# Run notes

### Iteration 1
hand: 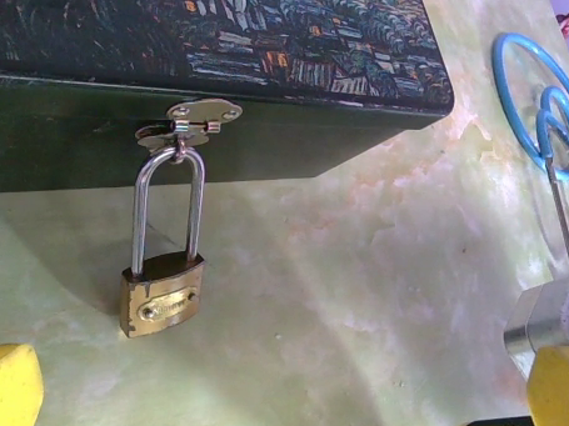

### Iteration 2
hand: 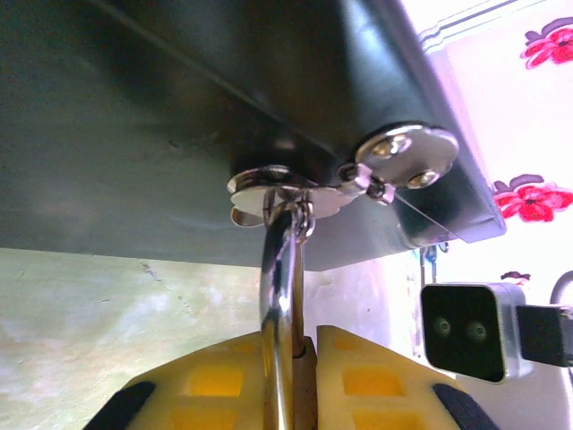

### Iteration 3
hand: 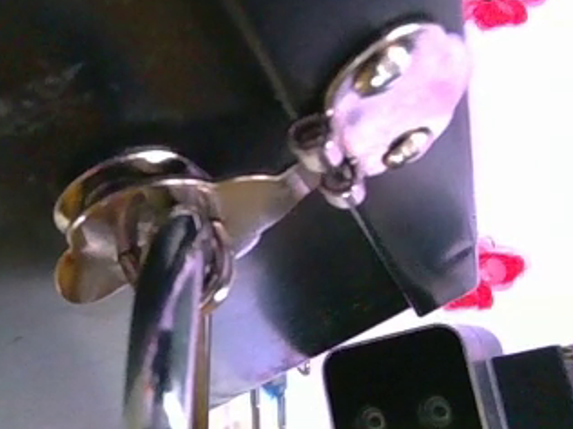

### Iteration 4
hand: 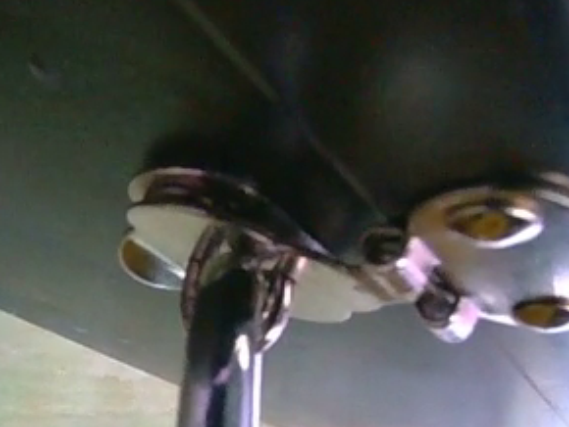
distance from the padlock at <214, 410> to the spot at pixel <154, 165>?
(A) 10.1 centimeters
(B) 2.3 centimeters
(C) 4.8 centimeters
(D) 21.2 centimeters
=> (B) 2.3 centimeters
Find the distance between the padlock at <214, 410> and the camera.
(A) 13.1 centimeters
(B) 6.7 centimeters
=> (B) 6.7 centimeters
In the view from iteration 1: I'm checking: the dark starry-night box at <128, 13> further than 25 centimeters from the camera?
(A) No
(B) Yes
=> (A) No
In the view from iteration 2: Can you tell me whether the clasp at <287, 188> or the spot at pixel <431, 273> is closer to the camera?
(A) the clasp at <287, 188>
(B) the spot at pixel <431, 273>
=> (A) the clasp at <287, 188>
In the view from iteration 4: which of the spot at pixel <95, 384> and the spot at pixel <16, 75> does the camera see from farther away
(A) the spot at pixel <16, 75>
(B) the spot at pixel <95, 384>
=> (B) the spot at pixel <95, 384>
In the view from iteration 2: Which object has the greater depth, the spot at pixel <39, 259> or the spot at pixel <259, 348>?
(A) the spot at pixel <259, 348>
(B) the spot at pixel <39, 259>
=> (B) the spot at pixel <39, 259>
